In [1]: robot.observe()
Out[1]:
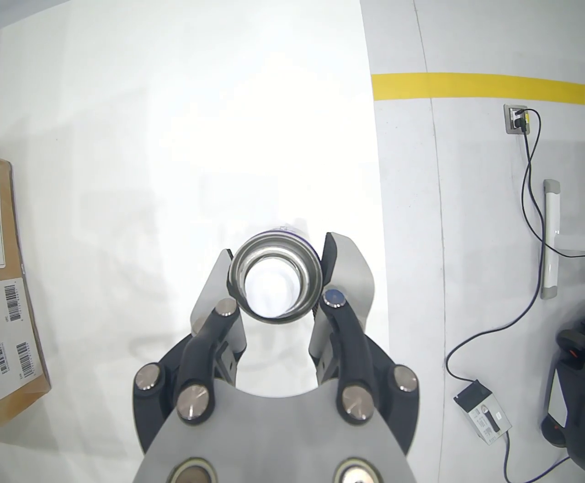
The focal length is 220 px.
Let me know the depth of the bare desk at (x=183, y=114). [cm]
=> 18
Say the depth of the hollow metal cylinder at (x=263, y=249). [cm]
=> 10
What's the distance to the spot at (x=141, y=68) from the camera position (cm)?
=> 18
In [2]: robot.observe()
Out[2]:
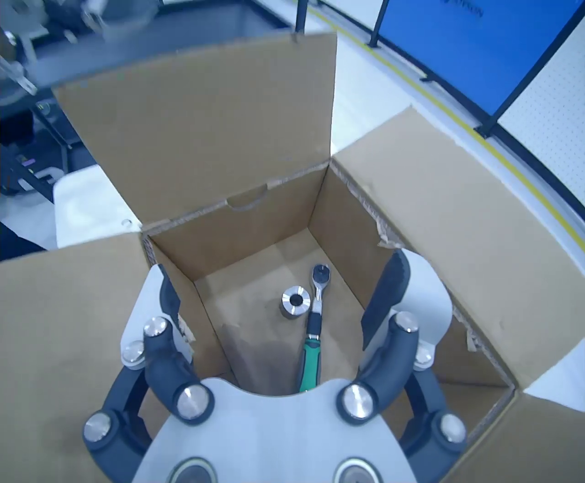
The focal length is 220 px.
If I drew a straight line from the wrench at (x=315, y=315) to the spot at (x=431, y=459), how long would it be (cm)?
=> 27
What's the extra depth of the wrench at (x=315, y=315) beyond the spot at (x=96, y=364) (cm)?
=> 18
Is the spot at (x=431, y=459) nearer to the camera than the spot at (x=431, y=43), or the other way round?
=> spot at (x=431, y=459)
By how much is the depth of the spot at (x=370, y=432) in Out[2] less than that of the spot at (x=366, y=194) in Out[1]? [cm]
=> 14
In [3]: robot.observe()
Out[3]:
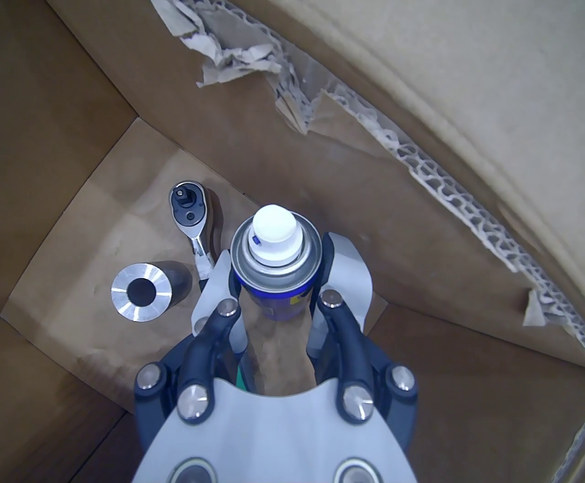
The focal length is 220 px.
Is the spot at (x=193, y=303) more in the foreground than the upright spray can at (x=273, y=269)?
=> no
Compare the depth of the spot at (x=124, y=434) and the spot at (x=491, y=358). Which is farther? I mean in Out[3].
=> spot at (x=124, y=434)
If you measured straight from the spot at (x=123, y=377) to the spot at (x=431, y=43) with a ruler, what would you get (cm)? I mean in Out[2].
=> 276
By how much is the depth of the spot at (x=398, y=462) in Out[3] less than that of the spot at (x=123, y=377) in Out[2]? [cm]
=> 3
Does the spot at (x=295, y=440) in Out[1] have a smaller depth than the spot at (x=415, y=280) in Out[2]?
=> yes
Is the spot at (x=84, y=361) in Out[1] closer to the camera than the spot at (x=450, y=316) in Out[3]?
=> no
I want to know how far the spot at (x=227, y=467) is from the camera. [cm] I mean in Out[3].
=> 5
